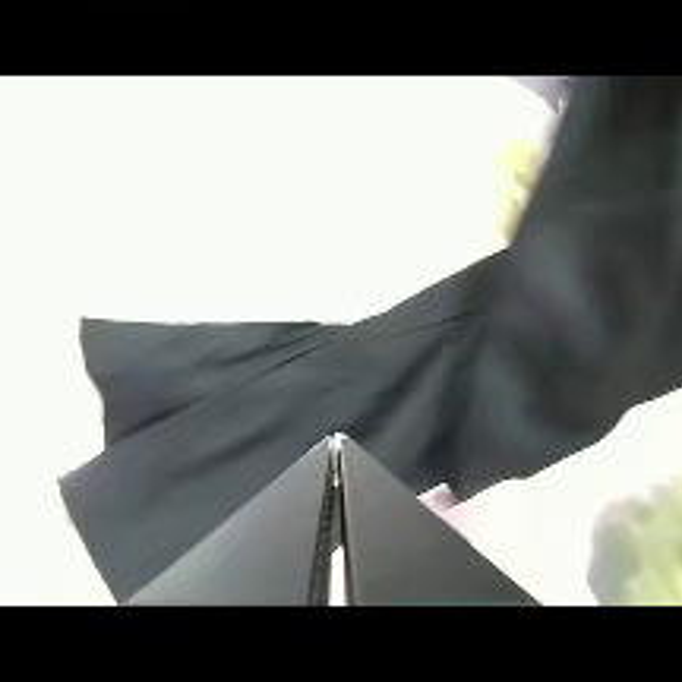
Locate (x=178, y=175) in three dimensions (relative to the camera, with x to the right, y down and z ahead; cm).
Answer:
(-14.0, -14.3, 65.3)

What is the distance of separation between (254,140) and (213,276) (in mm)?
159

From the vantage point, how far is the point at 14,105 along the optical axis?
2.087 feet

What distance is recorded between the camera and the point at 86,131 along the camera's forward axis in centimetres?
64.5

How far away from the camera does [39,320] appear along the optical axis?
54.9 cm

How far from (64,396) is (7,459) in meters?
0.057

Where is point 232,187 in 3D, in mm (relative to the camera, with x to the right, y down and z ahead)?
(-95, -134, 665)

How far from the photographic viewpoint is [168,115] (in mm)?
683

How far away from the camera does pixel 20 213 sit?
1.925 feet

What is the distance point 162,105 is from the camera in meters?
0.686

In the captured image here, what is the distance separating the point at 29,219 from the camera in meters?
0.586

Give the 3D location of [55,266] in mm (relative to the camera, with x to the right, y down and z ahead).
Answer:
(-218, -57, 574)

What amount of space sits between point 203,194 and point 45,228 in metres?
0.135

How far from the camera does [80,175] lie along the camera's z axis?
62.1cm

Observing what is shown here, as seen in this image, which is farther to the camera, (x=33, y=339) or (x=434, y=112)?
(x=434, y=112)

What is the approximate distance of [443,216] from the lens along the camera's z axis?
2.369 ft

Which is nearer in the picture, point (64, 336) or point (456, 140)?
point (64, 336)

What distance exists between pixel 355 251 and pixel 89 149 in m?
0.241

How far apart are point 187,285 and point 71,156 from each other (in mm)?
152

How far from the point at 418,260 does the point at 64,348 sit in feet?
1.025
